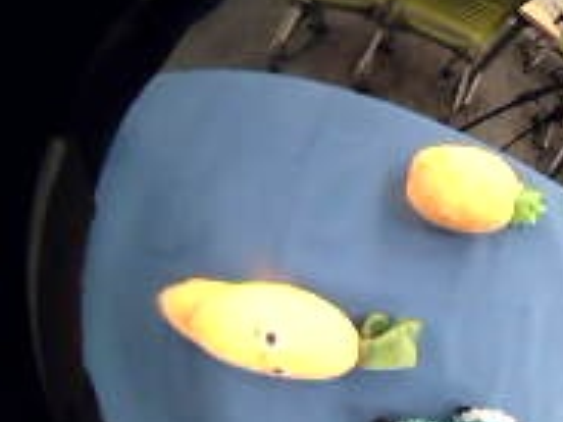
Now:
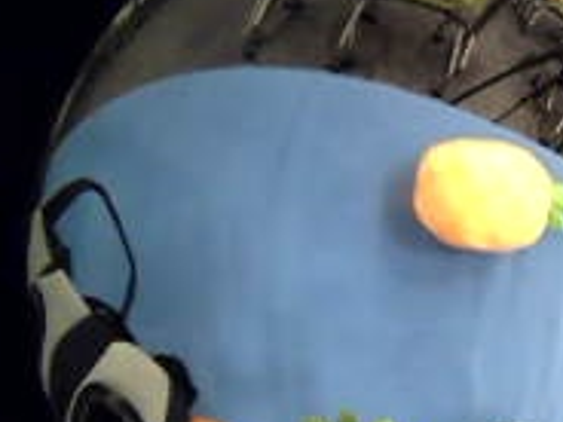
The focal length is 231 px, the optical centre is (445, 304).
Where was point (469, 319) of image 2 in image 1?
[447, 292]
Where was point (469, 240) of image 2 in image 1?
[442, 215]
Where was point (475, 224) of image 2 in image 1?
[447, 203]
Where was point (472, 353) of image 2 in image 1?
[448, 323]
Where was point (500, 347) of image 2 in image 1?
[475, 322]
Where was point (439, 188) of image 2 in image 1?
[423, 176]
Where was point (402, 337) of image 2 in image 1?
[386, 298]
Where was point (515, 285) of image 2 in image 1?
[491, 270]
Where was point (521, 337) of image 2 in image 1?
[496, 318]
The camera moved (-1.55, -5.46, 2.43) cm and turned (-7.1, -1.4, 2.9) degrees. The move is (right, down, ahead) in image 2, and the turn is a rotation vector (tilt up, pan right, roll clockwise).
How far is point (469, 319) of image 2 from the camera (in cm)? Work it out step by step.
Match in image 1: (447, 292)
Lens distortion: small
Corrected for the turn = (447, 292) rotated by (7.1, 1.4, -2.9) degrees = (451, 263)
Parallax in y = 263 − 319 = -56 px
Pixels from centre = 263 − 304 = -41 px
Depth = (focal length × move down − pixels from centre × move ahead) / parallax = (231 × (-5.46) − (-41) × 2.43) / (-56) = (-1261.26 − (-99.63)) / (-56) = -1161.63 / (-56) = 20.7 cm
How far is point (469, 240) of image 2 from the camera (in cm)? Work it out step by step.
Match in image 1: (442, 215)
Lens distortion: small
Corrected for the turn = (442, 215) rotated by (7.1, 1.4, -2.9) degrees = (442, 180)
Parallax in y = 180 − 240 = -60 px
Pixels from centre = 180 − 304 = -124 px
Depth = (focal length × move down − pixels from centre × move ahead) / parallax = (231 × (-5.46) − (-124) × 2.43) / (-60) = (-1261.26 − (-301.32)) / (-60) = -959.94 / (-60) = 16.0 cm
